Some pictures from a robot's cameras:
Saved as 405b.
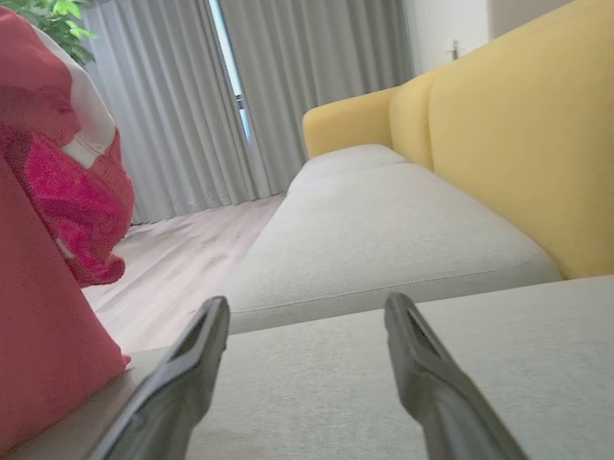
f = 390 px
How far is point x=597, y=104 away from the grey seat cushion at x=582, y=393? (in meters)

around 0.401 meters

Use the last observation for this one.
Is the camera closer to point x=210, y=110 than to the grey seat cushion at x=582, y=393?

no

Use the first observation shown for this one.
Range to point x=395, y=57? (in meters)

around 3.337 meters

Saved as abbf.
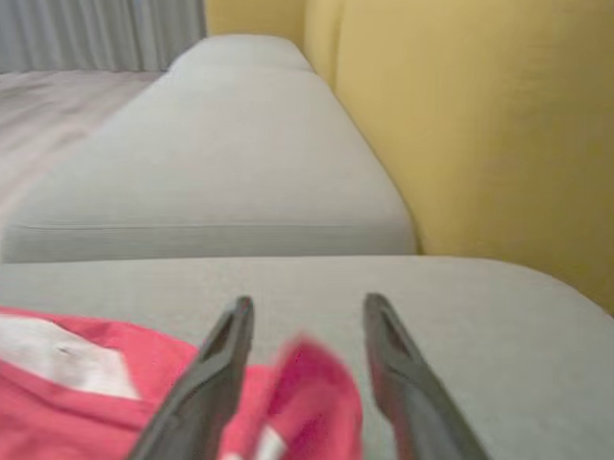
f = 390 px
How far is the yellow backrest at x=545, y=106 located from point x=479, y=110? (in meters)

around 0.068 meters

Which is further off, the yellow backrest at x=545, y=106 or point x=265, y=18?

point x=265, y=18

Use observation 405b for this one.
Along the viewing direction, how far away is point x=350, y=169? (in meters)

around 1.681 meters

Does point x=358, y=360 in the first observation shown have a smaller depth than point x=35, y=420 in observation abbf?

no

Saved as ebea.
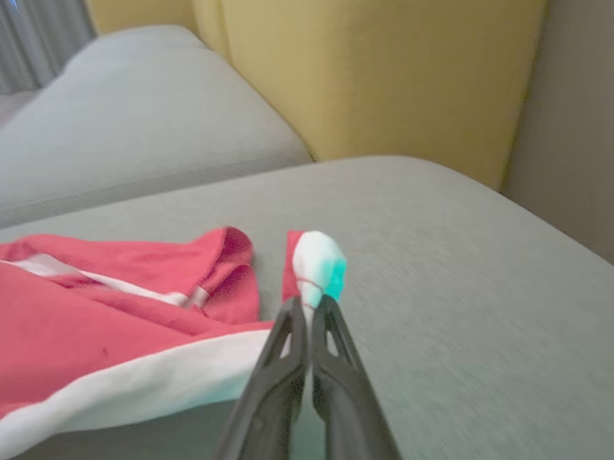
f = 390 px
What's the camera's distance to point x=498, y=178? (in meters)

around 0.664 meters

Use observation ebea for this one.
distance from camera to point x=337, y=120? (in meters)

around 0.580 meters

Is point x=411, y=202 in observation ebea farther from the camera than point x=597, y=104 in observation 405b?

no

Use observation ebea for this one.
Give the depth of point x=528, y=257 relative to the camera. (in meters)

around 0.276 meters

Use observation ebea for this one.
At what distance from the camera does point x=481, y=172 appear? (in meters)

around 0.643 meters

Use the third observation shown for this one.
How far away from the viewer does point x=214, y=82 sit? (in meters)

around 0.887 meters

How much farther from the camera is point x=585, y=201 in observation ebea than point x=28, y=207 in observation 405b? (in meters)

0.253 meters

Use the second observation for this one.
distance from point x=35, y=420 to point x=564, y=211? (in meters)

around 0.530 meters

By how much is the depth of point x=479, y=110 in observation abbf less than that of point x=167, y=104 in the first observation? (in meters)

3.147 meters

